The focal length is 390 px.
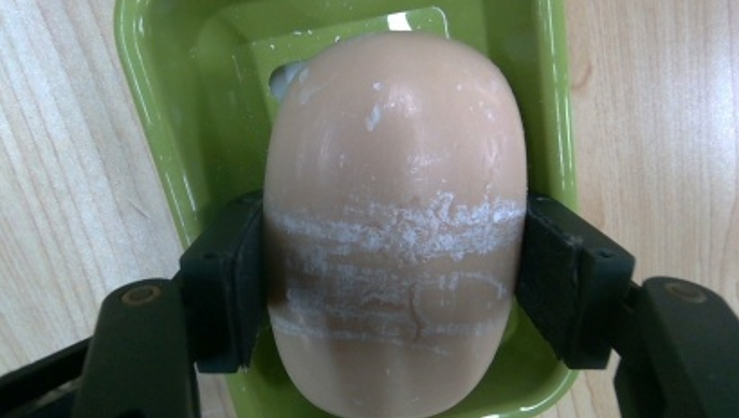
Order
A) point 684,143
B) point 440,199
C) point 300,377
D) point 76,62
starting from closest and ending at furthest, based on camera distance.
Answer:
point 440,199 < point 300,377 < point 76,62 < point 684,143

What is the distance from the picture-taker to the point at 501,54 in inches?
3.84

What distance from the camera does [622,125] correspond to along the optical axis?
0.416 ft

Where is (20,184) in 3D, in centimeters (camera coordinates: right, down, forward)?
(-10.2, -0.7, 11.3)

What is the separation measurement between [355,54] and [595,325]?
0.060m

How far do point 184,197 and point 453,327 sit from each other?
0.059 metres

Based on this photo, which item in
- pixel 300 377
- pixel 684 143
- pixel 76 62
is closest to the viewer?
pixel 300 377

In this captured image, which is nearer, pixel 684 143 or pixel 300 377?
pixel 300 377

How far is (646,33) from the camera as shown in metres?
0.120

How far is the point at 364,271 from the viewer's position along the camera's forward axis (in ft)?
0.214

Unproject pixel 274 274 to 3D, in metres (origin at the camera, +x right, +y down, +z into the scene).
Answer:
(-0.018, 0.013, 0.075)

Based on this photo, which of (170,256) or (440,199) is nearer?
(440,199)

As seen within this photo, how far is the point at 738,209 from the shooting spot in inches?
5.36

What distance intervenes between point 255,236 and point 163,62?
4.0cm

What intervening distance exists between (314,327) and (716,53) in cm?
14.8

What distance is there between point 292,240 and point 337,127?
2.1 centimetres

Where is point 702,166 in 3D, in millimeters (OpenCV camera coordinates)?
(112, -14, 132)

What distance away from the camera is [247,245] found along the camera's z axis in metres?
0.068

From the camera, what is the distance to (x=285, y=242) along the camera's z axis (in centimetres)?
7.0

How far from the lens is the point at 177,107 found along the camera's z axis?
80 millimetres

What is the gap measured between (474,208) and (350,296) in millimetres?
26

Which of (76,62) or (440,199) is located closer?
(440,199)

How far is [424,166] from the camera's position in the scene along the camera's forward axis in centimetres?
6.0
